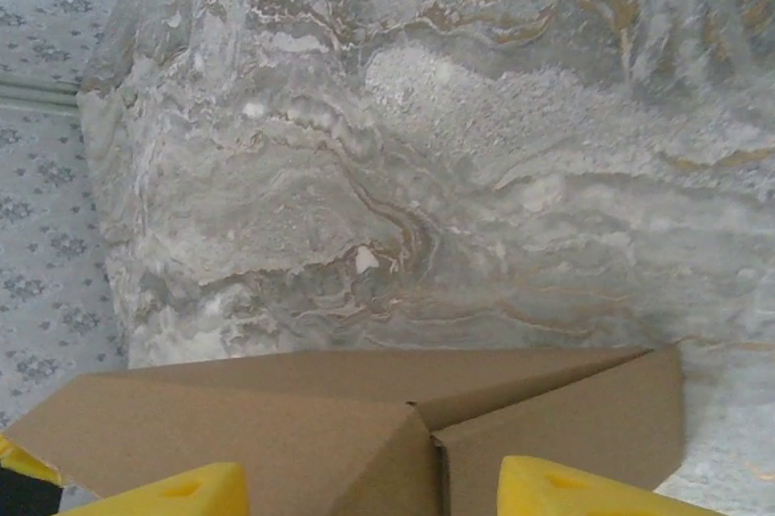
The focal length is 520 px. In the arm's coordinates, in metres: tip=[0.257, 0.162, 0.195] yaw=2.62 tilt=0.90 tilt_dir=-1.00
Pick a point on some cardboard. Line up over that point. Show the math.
Cardboard: pixel (370, 452)
Going straight down, the gripper lands at: (695, 345)
Offset right in the image: about -0.012 m
Offset up in the image: about 0.000 m
Image right, in the arm's axes = (cos(yaw), sin(yaw)) = (cos(2.62), sin(2.62)) = (-0.867, 0.498)
Image up, in the arm's axes = (-sin(yaw), cos(yaw)) = (-0.498, -0.867)
Move = offset right * image right + offset up * image up = -0.012 * (-0.867, 0.498) + 0.000 * (-0.498, -0.867) = (0.010, -0.006) m
New position = tip + move = (0.257, 0.162) + (0.010, -0.006) = (0.267, 0.156) m
Distance to move = sqrt(0.010^2 + (-0.006)^2) = 0.012 m
Lined up to begin with (within 0.02 m)? 0.012 < 0.02, so yes
